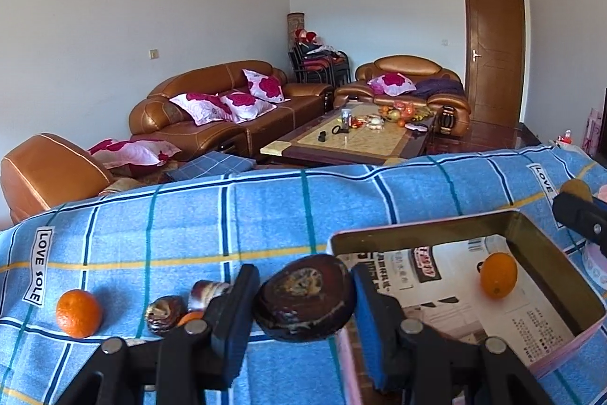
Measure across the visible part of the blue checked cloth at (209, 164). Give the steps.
Real span ≈ 36.6 cm
Edges: (178, 168), (251, 159)
Span in the image = √((251 − 178)² + (168 − 159)²) = 74 px
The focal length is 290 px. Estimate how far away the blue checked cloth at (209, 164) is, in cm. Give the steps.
Distance from the camera = focal length × real span ÷ span in the image = 290 × 36.6 ÷ 74 = 143.4 cm
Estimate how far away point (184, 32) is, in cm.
234.2
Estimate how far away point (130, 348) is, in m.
0.067
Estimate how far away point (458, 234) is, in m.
0.242
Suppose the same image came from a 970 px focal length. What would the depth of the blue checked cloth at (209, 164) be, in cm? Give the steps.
Distance from the camera = focal length × real span ÷ span in the image = 970 × 36.6 ÷ 74 = 479.8 cm
